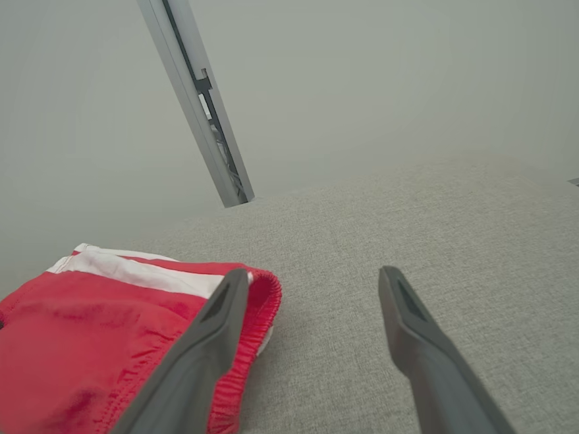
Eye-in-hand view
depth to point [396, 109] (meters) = 0.656
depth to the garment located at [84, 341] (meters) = 0.208
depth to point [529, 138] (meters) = 0.703
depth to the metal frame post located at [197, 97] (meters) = 0.622
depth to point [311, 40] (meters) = 0.595
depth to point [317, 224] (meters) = 0.310
